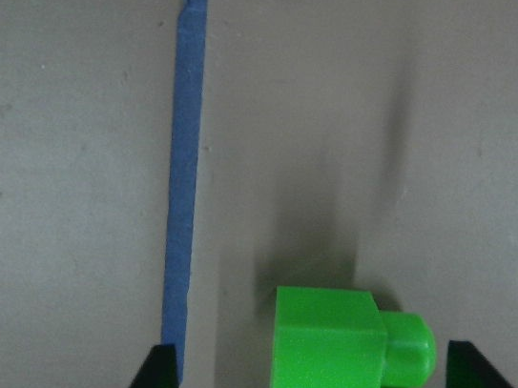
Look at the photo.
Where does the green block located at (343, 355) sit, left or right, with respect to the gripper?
right
